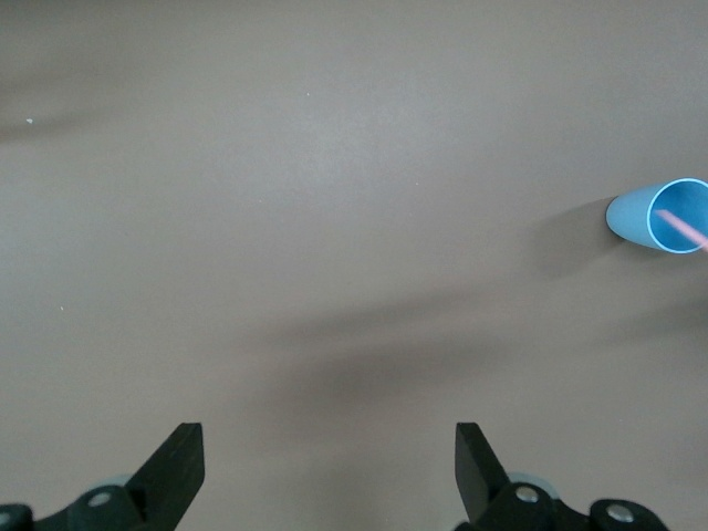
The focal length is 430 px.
* **viewer distance to point x=468, y=218:** 21.7 inches.
* **range to point x=648, y=312:** 22.2 inches.
* **point x=559, y=282 depth:** 22.1 inches.
* **point x=482, y=139 depth (from camera):** 21.2 inches.
* **Euclidean distance point x=205, y=374 to point x=579, y=306:** 20.2 inches.
* **point x=393, y=101 z-depth:** 21.0 inches.
* **true distance point x=482, y=139 to point x=393, y=101:** 4.8 inches.
